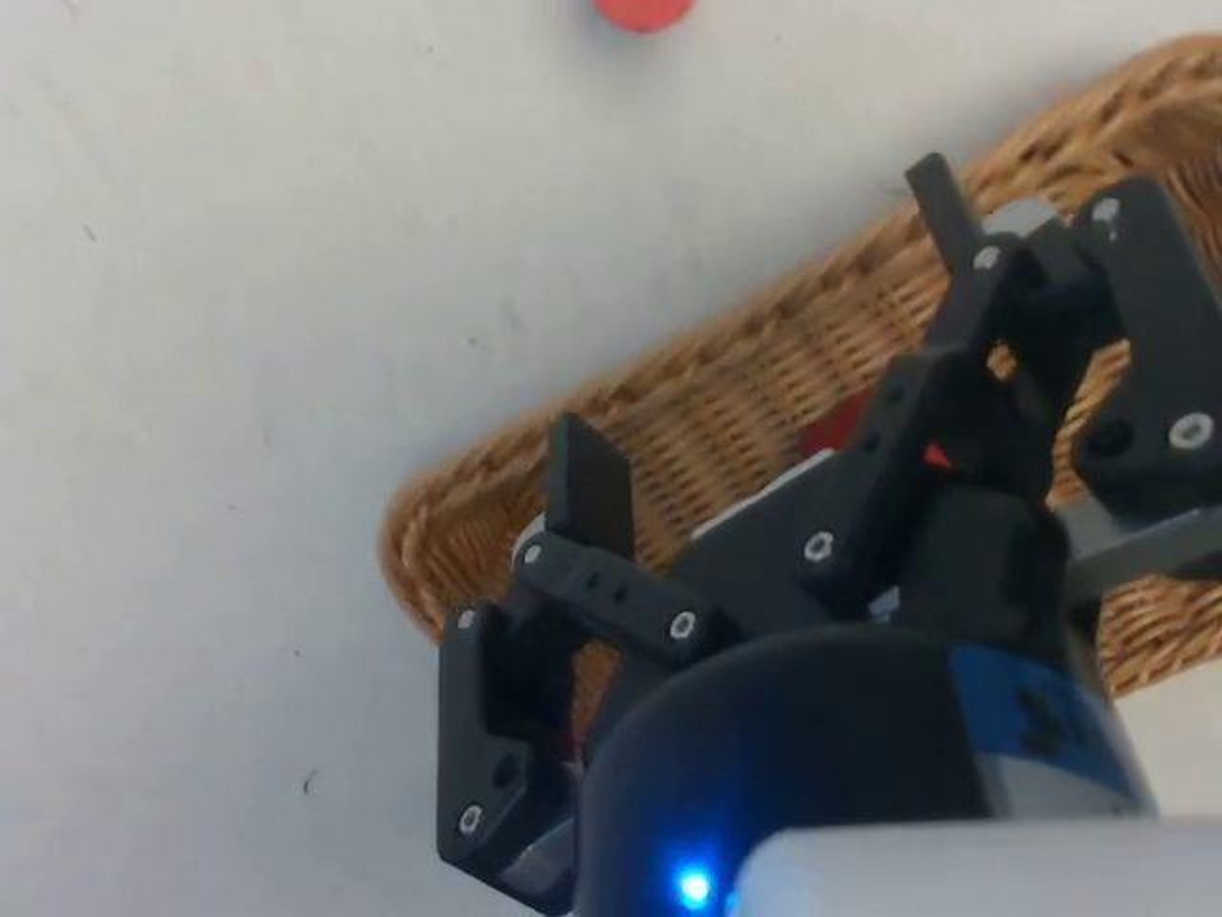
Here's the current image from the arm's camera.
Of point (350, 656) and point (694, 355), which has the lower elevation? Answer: Point (350, 656)
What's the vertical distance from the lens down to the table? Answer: 14.2 inches
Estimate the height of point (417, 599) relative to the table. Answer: 2.5 inches
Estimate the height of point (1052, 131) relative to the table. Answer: 1.7 inches
